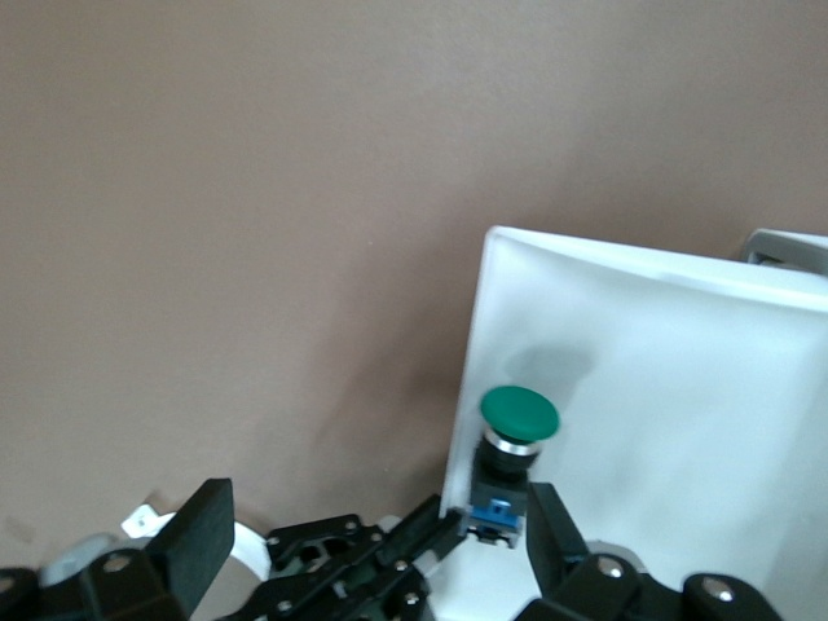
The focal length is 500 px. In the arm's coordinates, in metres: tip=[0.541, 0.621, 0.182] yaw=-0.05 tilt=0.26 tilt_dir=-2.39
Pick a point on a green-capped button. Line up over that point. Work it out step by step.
Green-capped button: pixel (522, 414)
Where the gripper would land: (449, 318)
Gap right in the picture ≈ 0.045 m
Gap up in the picture ≈ -0.006 m
Picture right, in the arm's axes = (cos(yaw), sin(yaw)) = (cos(-0.05), sin(-0.05)) = (0.999, -0.050)
Picture up, in the arm's axes = (-sin(yaw), cos(yaw)) = (0.050, 0.999)
Move = gap right * picture right + gap up * picture up = 0.045 * (0.999, -0.050) + (-0.006) * (0.050, 0.999) = (0.045, -0.008) m
New position = tip + move = (0.541, 0.621) + (0.045, -0.008) = (0.586, 0.613) m
Distance to move = sqrt(0.045^2 + (-0.008)^2) = 0.046 m
Already lined up (within 0.02 m)? 0.046 >= 0.02, so no
